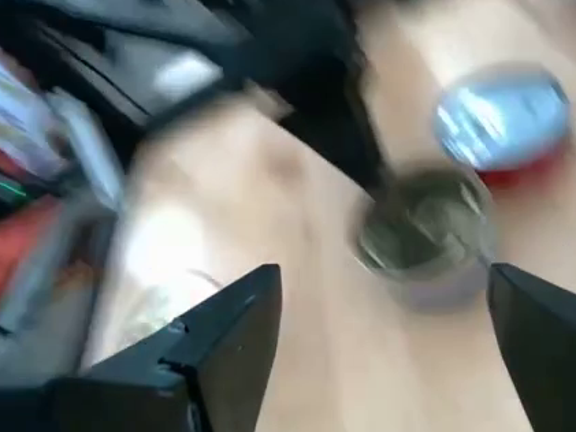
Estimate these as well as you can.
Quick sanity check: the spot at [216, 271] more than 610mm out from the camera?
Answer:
no
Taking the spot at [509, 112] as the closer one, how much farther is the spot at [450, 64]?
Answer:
108mm
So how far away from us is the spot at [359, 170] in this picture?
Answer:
257mm
